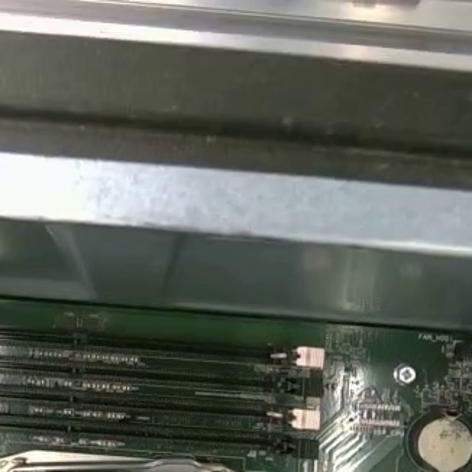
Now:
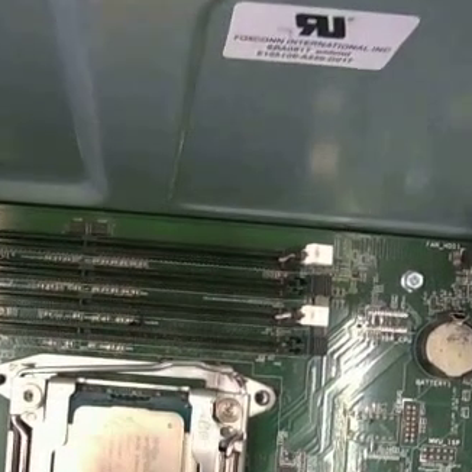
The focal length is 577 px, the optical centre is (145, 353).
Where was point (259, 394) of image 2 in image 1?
out of view
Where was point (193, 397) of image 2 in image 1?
out of view
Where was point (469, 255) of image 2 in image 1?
[462, 348]
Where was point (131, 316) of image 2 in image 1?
[122, 411]
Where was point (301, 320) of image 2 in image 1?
[293, 422]
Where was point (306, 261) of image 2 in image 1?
[297, 362]
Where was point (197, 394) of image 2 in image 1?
out of view
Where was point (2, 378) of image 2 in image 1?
out of view
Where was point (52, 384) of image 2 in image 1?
out of view
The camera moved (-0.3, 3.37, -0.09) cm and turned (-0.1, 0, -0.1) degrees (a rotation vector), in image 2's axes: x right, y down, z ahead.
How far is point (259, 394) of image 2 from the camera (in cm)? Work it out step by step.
Match in image 1: out of view, so can't triangulate
Depth by eye ≈ 20.7 cm
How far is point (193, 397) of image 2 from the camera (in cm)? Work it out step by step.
Match in image 1: out of view, so can't triangulate
Depth by eye ≈ 19.9 cm
